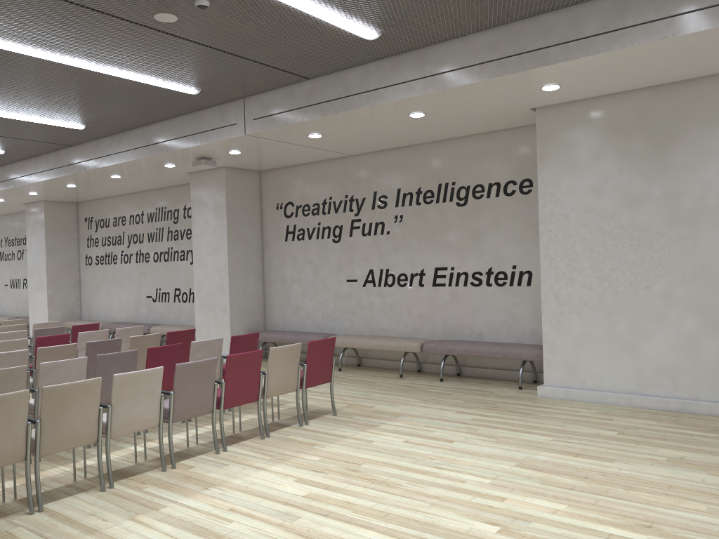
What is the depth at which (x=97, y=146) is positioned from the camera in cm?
1077

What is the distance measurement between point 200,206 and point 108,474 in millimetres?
7285

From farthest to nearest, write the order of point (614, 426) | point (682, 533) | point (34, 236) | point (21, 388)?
point (34, 236)
point (614, 426)
point (21, 388)
point (682, 533)

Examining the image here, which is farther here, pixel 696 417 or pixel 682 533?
pixel 696 417

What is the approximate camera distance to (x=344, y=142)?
362 inches

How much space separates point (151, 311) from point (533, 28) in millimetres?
10752

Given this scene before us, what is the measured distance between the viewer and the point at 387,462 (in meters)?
5.24

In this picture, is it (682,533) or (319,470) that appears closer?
(682,533)

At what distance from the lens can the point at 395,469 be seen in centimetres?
508

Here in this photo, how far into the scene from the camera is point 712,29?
5.08m

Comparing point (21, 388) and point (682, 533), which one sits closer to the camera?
point (682, 533)

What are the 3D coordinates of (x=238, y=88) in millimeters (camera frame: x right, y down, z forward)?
(-1557, -2341, 8005)

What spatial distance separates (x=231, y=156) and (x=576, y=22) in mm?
5951

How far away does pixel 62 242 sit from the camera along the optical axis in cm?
1555

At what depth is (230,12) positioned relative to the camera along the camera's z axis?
18.5 feet

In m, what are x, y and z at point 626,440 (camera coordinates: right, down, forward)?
(2.43, 1.55, 5.67)

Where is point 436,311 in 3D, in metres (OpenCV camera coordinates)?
(1.17, 0.63, 9.46)

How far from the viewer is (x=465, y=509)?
4.21 meters

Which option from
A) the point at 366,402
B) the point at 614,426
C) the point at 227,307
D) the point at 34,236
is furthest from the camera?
the point at 34,236

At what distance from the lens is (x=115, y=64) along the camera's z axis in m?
6.94

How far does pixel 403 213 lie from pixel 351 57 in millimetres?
3274

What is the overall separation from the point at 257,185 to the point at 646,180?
704cm

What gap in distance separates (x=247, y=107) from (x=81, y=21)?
2899 millimetres
